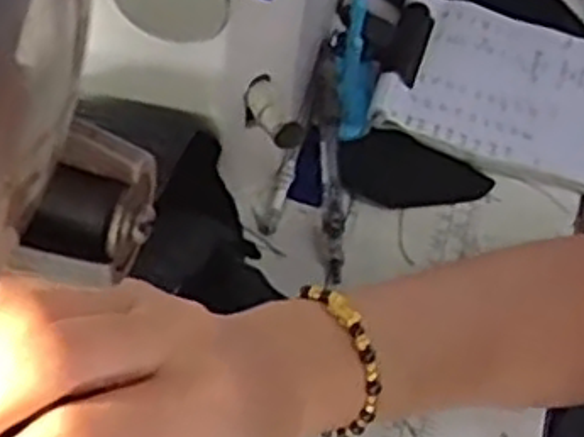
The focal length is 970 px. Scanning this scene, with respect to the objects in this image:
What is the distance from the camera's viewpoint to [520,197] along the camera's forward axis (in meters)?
0.505

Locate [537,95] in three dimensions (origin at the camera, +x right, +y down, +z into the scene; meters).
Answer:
(0.134, -0.067, 0.535)

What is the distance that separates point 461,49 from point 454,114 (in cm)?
4.5

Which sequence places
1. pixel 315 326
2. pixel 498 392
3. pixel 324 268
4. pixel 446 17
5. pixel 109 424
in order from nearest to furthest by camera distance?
pixel 109 424
pixel 315 326
pixel 498 392
pixel 324 268
pixel 446 17

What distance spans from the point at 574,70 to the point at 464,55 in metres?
0.062

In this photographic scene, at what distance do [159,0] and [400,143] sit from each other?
0.573 feet

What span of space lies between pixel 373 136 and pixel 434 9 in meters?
0.089

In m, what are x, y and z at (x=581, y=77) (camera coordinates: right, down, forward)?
(0.160, -0.078, 0.542)

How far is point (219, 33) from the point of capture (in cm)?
40.5

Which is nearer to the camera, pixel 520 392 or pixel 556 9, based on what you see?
pixel 520 392

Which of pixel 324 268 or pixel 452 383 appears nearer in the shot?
pixel 452 383

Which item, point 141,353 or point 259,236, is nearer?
point 141,353

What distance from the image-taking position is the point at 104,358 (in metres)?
0.225

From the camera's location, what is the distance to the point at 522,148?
514 millimetres

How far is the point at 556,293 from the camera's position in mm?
398

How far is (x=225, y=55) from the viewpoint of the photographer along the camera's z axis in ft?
1.366

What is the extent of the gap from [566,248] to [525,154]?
10.6 centimetres

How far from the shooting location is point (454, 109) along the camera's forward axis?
523 mm

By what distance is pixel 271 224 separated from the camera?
0.490 m

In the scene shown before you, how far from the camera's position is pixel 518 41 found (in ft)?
1.810

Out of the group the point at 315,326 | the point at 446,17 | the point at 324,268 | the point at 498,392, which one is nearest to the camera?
the point at 315,326

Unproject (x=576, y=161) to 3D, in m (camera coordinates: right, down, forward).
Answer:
(0.149, -0.030, 0.511)

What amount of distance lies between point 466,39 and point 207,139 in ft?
0.590
